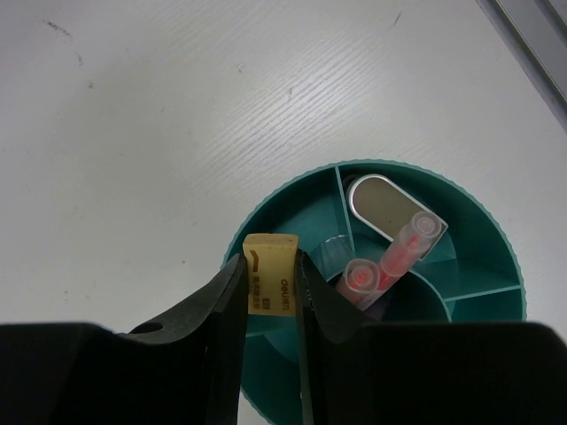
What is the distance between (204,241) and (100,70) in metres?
0.152

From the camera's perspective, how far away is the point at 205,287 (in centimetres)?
10.3

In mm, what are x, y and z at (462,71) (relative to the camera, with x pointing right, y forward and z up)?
(126, 246, 102)

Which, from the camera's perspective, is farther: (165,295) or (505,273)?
(165,295)

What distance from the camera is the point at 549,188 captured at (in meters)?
0.248

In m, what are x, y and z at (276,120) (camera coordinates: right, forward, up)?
(-0.006, 0.258, 0.069)

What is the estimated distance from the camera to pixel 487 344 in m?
0.032

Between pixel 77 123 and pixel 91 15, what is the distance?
0.082 meters

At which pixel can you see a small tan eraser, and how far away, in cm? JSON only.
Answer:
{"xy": [270, 264], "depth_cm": 13.6}

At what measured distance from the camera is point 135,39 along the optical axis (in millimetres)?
261

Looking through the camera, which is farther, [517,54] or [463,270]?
[517,54]

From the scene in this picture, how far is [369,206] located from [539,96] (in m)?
0.163

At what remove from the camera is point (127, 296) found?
0.276 metres

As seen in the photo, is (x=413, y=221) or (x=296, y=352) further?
(x=296, y=352)

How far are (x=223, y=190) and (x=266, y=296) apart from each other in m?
0.140

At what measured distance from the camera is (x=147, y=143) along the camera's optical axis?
266 mm

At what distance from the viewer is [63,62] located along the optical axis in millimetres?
266

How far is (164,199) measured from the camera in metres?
0.268
